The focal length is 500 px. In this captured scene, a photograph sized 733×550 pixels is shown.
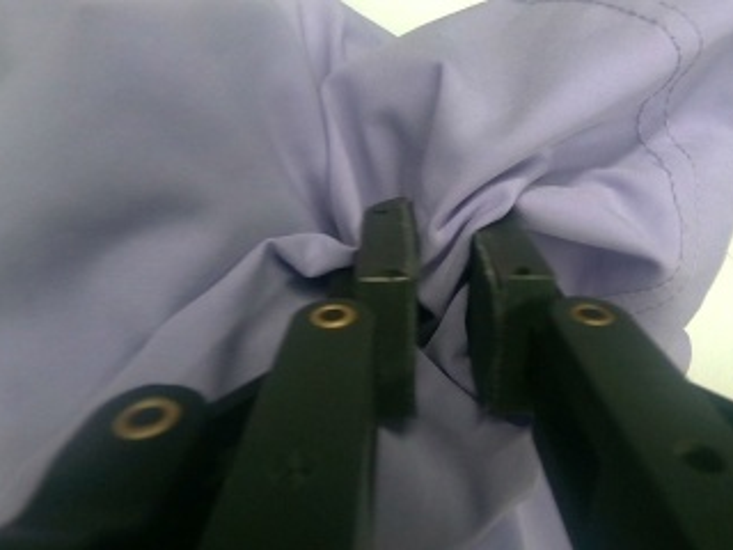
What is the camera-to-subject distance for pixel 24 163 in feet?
0.479

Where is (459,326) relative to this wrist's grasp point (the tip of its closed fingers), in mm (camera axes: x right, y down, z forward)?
(7, 16, 2)

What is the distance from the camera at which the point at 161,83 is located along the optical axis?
152 mm

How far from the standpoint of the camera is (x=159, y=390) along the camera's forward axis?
67 mm

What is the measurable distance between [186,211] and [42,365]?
55mm

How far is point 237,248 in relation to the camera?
0.483 ft

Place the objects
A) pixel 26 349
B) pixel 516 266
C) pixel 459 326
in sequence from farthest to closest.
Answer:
pixel 26 349
pixel 459 326
pixel 516 266

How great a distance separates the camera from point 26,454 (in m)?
0.131

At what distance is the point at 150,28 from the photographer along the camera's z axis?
0.153 m

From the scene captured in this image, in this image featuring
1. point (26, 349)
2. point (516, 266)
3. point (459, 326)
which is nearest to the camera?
point (516, 266)

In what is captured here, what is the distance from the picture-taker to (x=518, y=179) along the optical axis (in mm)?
107

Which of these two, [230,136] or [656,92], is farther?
[230,136]

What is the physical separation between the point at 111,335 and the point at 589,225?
128mm

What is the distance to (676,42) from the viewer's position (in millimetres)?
110

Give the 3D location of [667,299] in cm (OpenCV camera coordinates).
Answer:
(7.6, 0.6, 11.8)

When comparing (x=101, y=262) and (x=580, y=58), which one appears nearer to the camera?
(x=580, y=58)

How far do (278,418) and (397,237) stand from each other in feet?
0.166

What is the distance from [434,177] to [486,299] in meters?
0.035

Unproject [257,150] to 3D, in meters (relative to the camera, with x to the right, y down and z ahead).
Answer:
(-0.032, -0.037, 0.151)

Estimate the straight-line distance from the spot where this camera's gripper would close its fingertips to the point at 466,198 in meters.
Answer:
0.015

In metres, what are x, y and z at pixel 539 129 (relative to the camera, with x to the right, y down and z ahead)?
(0.038, -0.032, 0.106)

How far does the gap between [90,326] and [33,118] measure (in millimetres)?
63

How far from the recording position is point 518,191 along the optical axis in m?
0.108

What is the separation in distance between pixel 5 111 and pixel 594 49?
16.1cm

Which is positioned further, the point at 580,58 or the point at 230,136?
the point at 230,136

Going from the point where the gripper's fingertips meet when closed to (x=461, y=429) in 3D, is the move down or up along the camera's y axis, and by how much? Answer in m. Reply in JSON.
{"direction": "down", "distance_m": 0.038}

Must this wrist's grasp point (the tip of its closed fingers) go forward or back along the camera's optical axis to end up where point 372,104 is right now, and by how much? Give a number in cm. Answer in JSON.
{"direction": "forward", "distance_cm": 2.3}
